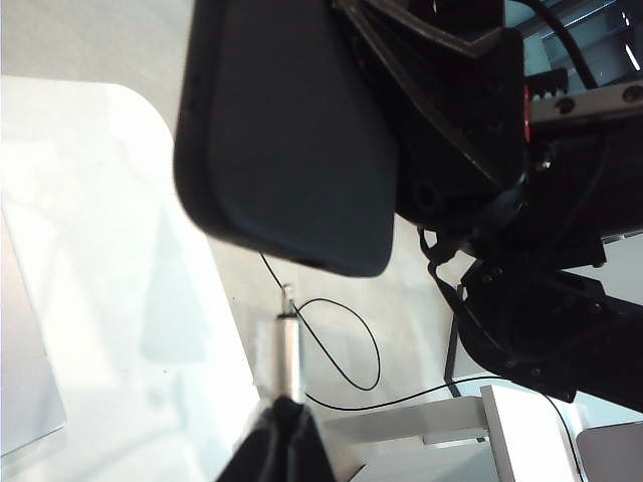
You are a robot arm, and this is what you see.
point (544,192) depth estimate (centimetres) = 22
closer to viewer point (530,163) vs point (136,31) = point (530,163)
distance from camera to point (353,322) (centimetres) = 208
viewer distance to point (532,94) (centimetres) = 17
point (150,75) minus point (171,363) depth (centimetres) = 109
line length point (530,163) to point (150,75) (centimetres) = 154
